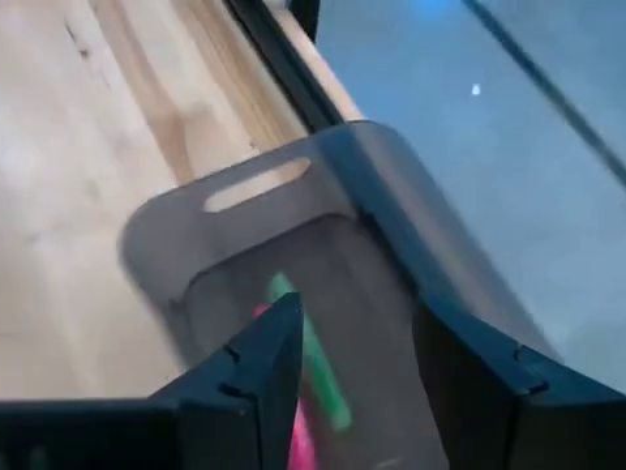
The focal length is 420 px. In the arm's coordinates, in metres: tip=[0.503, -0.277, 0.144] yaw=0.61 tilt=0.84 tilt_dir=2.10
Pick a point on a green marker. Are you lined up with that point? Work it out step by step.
Green marker: at (317, 370)
Spot straight below the gripper: (318, 383)
Offset right in the picture ≈ 0.000 m
Offset up in the picture ≈ 0.006 m
Picture right, in the arm's axes = (cos(yaw), sin(yaw)) = (cos(0.61), sin(0.61)) = (0.820, 0.573)
Picture up, in the arm's axes = (-sin(yaw), cos(yaw)) = (-0.573, 0.820)
Move = offset right × picture right + offset up × picture up = 0.000 × (0.820, 0.573) + 0.006 × (-0.573, 0.820) = (-0.003, 0.005) m
Goal = tip + move = (0.503, -0.277) + (-0.003, 0.005) = (0.500, -0.272) m
Distance to move = √((-0.003)² + 0.005²) = 0.006 m
Lined up (within 0.02 m)? 0.006 < 0.02, so yes
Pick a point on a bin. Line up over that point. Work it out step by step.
Bin: at (290, 184)
Spot straight below the gripper: (318, 383)
Offset right in the picture ≈ -0.020 m
Offset up in the picture ≈ 0.124 m
Picture right, in the arm's axes = (cos(yaw), sin(yaw)) = (cos(0.61), sin(0.61)) = (0.820, 0.573)
Picture up, in the arm's axes = (-sin(yaw), cos(yaw)) = (-0.573, 0.820)
Move = offset right × picture right + offset up × picture up = -0.020 × (0.820, 0.573) + 0.124 × (-0.573, 0.820) = (-0.087, 0.090) m
Goal = tip + move = (0.503, -0.277) + (-0.087, 0.090) = (0.416, -0.187) m
Distance to move = √((-0.087)² + 0.090²) = 0.125 m
Lined up before moving (within 0.02 m)? 0.125 ≥ 0.02, so no
